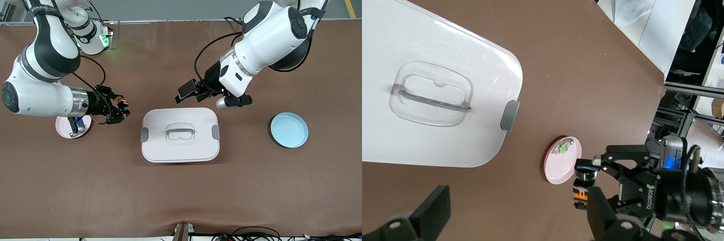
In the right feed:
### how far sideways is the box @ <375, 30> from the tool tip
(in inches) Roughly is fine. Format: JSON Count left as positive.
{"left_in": 8}

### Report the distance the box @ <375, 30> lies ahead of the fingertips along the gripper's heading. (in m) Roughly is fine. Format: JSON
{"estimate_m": 0.15}

